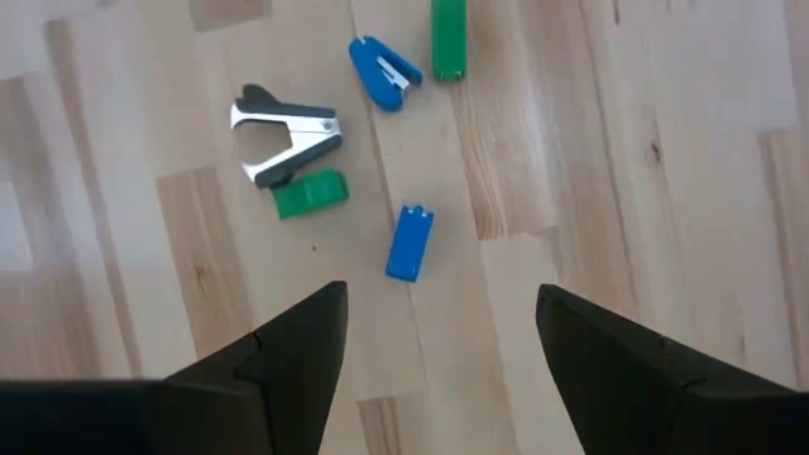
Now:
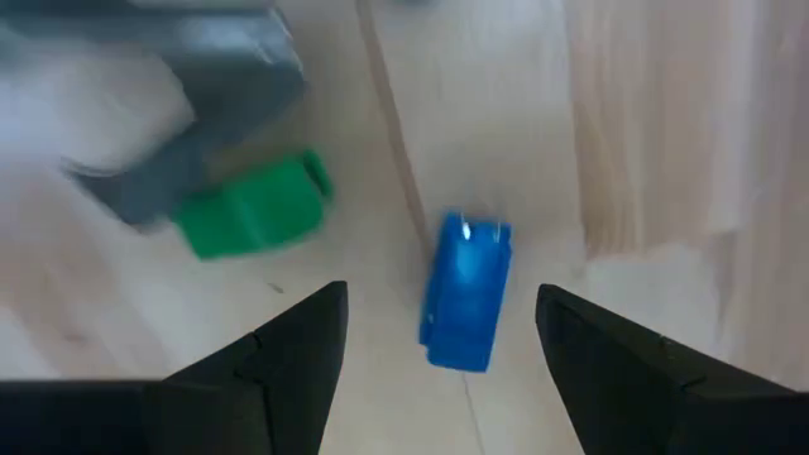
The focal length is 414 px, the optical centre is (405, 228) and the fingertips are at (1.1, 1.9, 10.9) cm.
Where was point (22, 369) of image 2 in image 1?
[167, 297]
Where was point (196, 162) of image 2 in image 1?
[288, 172]
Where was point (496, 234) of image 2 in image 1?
[425, 213]
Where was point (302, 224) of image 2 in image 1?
[333, 195]
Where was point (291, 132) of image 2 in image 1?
[334, 164]
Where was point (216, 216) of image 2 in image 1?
[293, 193]
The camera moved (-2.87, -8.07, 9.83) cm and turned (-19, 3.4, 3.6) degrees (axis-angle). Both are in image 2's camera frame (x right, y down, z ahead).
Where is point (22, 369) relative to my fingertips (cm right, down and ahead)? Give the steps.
In image 1: (167, 297)
Lens distortion: small
Without the rotation = (167, 297) rotated by (19, -3.4, -3.6) degrees = (135, 175)
Disparity in y = 175 − 369 = -194 px
Pixels from centre = 175 − 228 = -53 px
Depth = (focal length × move down − pixels from centre × move ahead) ÷ disparity = (414 × (-8.07) − (-53) × 9.83) ÷ (-194) = (-3340.98 − (-520.99)) ÷ (-194) = -2819.99 ÷ (-194) = 14.5 cm
Right of the camera ≈ -13.6 cm
Down from the camera ≈ 5.0 cm
From the fingertips = (right, down, depth) − fingertips = (-13.6, 5.0, 14.5) − (1.1, 1.9, 10.9) = (-14.7, 3.1, 3.6) cm
Between the fingers? no
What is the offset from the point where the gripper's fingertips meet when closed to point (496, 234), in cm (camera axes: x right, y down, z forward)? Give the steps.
In image 1: (425, 213)
Lens distortion: small
Without the rotation = (425, 213) rotated by (19, -3.4, -3.6) degrees = (395, 68)
Disparity in y = 68 − 234 = -166 px
Pixels from centre = 68 − 228 = -160 px
Depth = (focal length × move down − pixels from centre × move ahead) ÷ disparity = (414 × (-8.07) − (-160) × 9.83) ÷ (-166) = (-3340.98 − (-1572.8)) ÷ (-166) = -1768.18 ÷ (-166) = 10.7 cm
Right of the camera = (x − centre x) × depth ÷ focal length = (496 − 405) × 10.7 ÷ 414 = 2.4 cm
Down from the camera = (y − centre y) × depth ÷ focal length = (234 − 228) × 10.7 ÷ 414 = 0.2 cm
From the fingertips = (right, down, depth) − fingertips = (2.4, 0.2, 10.7) − (1.1, 1.9, 10.9) = (1.3, -1.7, -0.2) cm
Between the fingers? maybe
